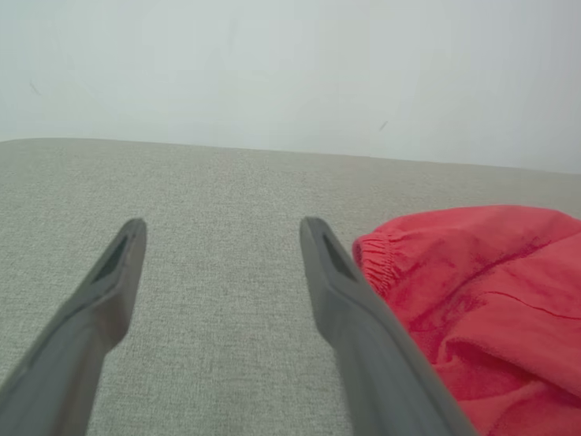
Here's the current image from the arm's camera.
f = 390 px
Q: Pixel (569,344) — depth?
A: 23.4 centimeters
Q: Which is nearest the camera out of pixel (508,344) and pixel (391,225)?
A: Pixel (508,344)
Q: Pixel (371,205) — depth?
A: 38.8 centimeters
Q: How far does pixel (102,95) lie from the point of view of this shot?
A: 59.0 centimeters
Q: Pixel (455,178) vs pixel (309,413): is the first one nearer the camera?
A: No
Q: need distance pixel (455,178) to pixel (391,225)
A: 26.6 centimeters
